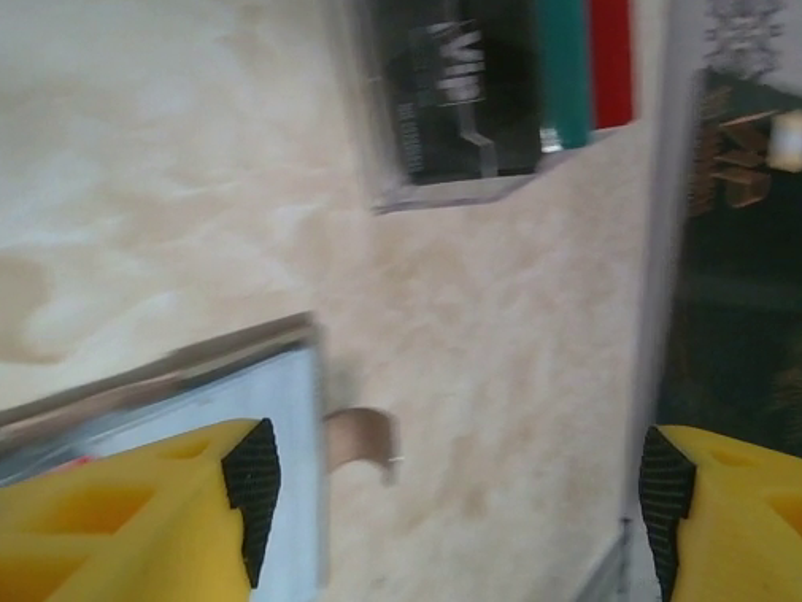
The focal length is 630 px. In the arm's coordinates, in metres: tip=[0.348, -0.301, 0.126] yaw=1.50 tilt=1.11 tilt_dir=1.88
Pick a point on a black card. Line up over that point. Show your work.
Black card: at (450, 5)
Going straight down, the gripper lands at: (48, 344)
Error right in the picture ≈ 0.123 m
Error up in the picture ≈ 0.098 m
Picture right, in the arm's axes = (cos(yaw), sin(yaw)) = (cos(1.50), sin(1.50)) = (0.071, 0.997)
Picture up, in the arm's axes = (-sin(yaw), cos(yaw)) = (-0.997, 0.071)
Move = error right × picture right + error up × picture up = 0.123 × (0.071, 0.997) + 0.098 × (-0.997, 0.071) = (-0.089, 0.130) m
Target = tip + move = (0.348, -0.301) + (-0.089, 0.130) = (0.259, -0.171) m
Length of the move = √((-0.089)² + 0.130²) = 0.158 m
Lined up before the move (within 0.02 m)? 0.158 ≥ 0.02, so no
